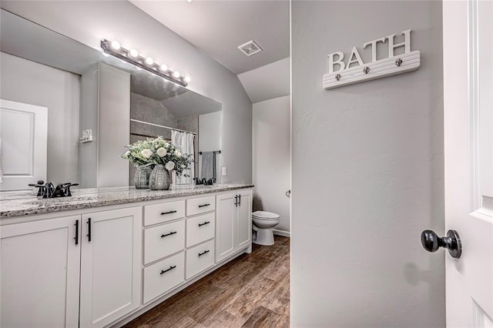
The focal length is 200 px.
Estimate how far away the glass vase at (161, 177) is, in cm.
183.8
